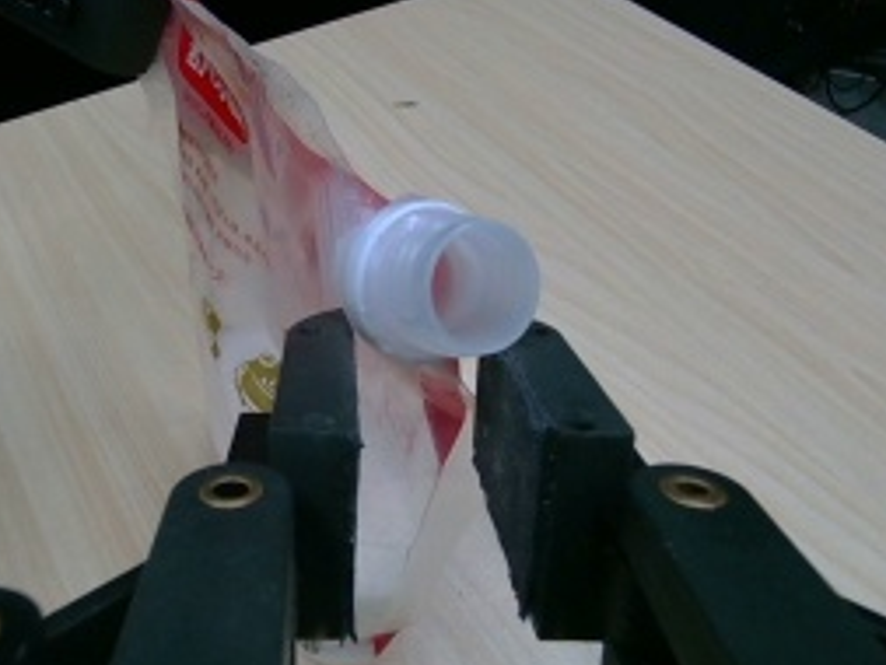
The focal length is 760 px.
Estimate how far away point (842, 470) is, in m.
0.296
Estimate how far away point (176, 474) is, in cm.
29.1
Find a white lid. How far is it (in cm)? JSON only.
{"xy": [439, 274], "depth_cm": 7.7}
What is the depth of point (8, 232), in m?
0.378
